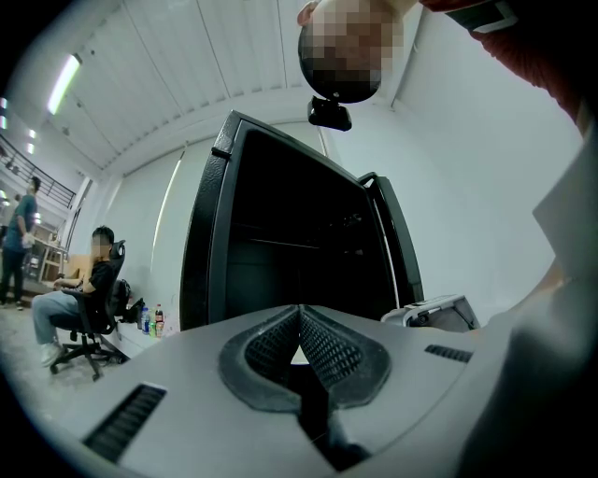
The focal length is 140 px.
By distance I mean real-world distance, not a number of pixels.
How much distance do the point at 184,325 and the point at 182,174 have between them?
218.9cm

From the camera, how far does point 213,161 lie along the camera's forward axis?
0.133 m

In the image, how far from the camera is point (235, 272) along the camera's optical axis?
407mm

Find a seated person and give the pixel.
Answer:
(99, 274)

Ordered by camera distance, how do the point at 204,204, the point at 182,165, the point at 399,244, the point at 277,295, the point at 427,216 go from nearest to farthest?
the point at 204,204 < the point at 399,244 < the point at 277,295 < the point at 427,216 < the point at 182,165

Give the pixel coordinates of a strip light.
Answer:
(63, 83)

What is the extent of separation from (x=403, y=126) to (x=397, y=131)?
0.798 feet

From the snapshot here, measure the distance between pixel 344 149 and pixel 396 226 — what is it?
1.230m

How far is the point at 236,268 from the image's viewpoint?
1.353ft

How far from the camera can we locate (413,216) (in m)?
0.973

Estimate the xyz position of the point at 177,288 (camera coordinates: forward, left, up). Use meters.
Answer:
(0.991, 1.109, -0.464)

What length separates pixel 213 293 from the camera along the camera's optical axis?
10.0 centimetres

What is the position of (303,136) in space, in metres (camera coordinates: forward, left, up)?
(1.550, -0.028, 1.273)

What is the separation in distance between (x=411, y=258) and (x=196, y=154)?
2466mm

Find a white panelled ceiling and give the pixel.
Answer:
(214, 57)

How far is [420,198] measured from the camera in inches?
40.29

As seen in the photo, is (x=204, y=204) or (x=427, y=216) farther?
(x=427, y=216)

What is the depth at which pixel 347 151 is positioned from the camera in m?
1.185

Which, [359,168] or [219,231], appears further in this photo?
[359,168]

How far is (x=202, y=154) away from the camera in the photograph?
153.2cm
